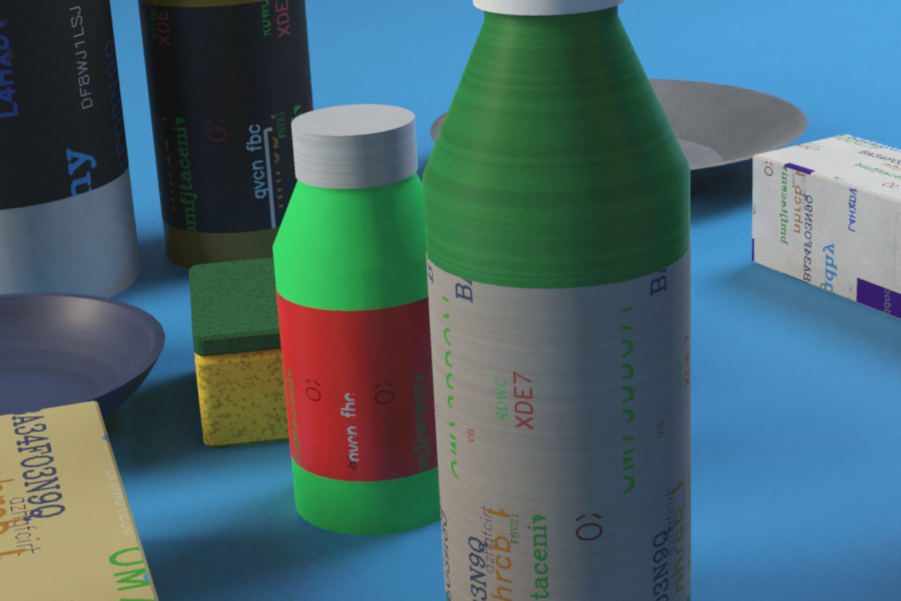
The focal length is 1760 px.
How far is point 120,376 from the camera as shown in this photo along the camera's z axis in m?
0.525

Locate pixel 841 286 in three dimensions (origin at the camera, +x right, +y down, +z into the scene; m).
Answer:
(0.129, -0.005, 0.581)

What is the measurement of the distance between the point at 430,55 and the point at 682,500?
62.6 centimetres

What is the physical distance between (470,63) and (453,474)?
0.084m

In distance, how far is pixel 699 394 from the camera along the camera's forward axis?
514mm

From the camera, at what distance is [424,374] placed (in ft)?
1.418

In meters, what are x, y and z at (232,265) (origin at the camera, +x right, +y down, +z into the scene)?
(-0.066, -0.011, 0.537)

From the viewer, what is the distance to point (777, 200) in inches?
23.62

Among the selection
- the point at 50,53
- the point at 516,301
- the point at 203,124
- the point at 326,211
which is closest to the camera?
the point at 516,301

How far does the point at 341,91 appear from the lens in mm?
894

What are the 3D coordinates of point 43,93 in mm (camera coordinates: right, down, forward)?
(-134, -68, 580)

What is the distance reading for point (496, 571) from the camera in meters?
0.360

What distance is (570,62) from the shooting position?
0.330m

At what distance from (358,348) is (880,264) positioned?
0.212 meters

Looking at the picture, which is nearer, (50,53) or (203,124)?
(50,53)

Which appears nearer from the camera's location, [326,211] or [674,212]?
[674,212]

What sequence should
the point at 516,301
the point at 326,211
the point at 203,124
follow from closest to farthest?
the point at 516,301, the point at 326,211, the point at 203,124

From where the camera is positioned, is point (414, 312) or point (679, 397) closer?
point (679, 397)

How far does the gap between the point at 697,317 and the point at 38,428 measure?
23.8 centimetres

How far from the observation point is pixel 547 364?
0.339 meters

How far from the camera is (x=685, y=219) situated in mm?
347

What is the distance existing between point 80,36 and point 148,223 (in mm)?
125

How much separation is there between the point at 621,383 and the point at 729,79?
55.9 cm
